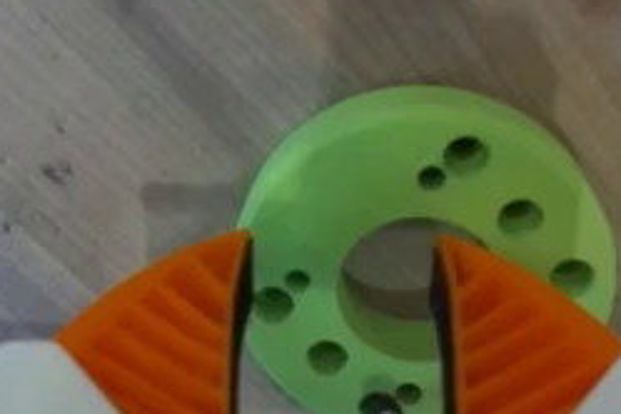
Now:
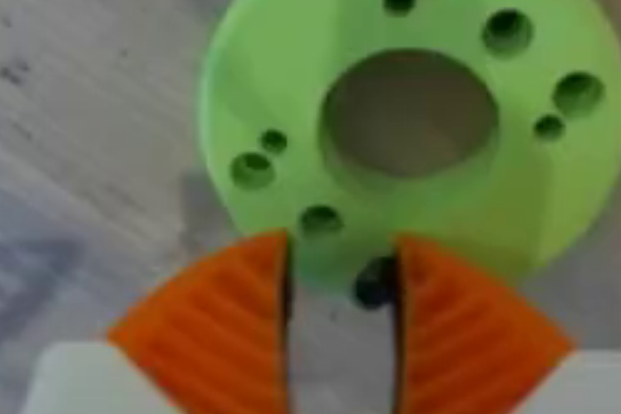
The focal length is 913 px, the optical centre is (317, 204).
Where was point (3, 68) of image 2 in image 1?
[47, 168]
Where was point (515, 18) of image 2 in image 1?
[528, 207]
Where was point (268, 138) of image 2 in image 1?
[292, 276]
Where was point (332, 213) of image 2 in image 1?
[340, 349]
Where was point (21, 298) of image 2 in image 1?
hidden
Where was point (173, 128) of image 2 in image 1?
hidden
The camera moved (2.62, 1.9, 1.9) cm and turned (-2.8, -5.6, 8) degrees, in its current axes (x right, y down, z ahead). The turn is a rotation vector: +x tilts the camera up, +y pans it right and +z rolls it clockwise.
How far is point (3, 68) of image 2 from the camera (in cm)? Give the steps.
In image 1: (47, 168)
Lens distortion: small
Corrected for the turn = (47, 168) rotated by (2.8, 5.6, -8) degrees = (136, 156)
Disparity in x = 136 - 3 = 133 px
Pixels from centre = 136 - 317 = -181 px
Depth = (focal length * move right - pixels from centre * move ahead) / disparity = (913 * 2.62 - (-181) * 1.9) / 133 = (2392.06 - (-343.9)) / 133 = 2735.96 / 133 = 20.6 cm
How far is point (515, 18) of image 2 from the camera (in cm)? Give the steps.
In image 1: (528, 207)
Lens distortion: small
Corrected for the turn = (528, 207) rotated by (2.8, 5.6, -8) degrees = (620, 125)
Disparity in y = 125 - 18 = 107 px
Pixels from centre = 125 - 204 = -79 px
Depth = (focal length * move down - pixels from centre * move ahead) / disparity = (913 * 1.9 - (-79) * 1.9) / 107 = (1734.7 - (-150.1)) / 107 = 1884.8 / 107 = 17.6 cm
